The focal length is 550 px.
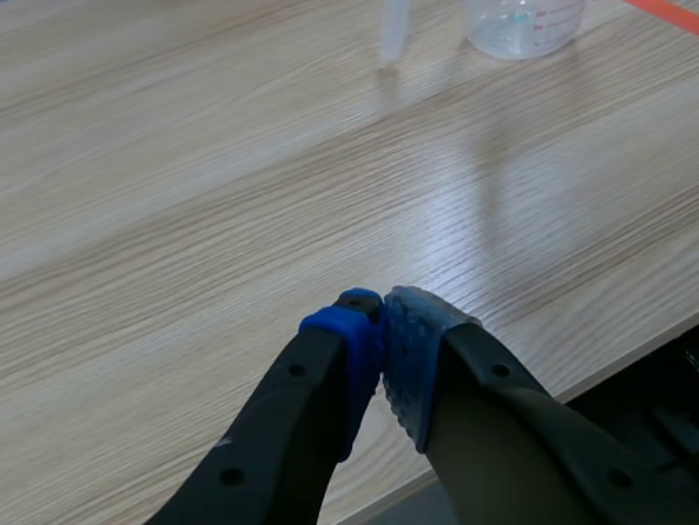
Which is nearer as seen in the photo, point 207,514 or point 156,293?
point 207,514

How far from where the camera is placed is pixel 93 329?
268mm

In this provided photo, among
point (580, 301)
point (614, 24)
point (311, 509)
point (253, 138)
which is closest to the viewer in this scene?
point (311, 509)

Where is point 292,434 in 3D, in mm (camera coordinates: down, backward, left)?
(24, -75, 8)

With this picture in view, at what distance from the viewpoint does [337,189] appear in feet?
1.022

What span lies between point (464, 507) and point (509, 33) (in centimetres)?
33.1

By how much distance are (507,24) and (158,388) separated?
0.297 m

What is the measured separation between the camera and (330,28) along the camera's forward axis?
428mm

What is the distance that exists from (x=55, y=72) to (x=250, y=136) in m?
0.206

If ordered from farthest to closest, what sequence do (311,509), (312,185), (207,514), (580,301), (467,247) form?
1. (312,185)
2. (467,247)
3. (580,301)
4. (311,509)
5. (207,514)

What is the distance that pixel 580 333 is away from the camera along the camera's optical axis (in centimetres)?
23.6

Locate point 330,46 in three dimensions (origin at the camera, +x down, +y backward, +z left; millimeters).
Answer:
(-161, -411, 14)

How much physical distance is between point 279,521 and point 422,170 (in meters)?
0.266

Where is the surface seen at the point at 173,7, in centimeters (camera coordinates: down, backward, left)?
(-22.5, -48.6, 15.6)

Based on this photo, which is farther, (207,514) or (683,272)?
(683,272)

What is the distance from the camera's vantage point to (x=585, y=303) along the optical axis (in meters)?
0.246

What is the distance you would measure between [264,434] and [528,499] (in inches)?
1.49

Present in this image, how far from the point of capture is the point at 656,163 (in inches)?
11.62

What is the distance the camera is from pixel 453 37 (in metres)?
0.397

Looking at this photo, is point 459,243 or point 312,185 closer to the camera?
point 459,243

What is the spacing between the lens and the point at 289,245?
289mm

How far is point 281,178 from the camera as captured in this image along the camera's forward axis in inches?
12.70

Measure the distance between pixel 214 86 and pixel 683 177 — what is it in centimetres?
30.5
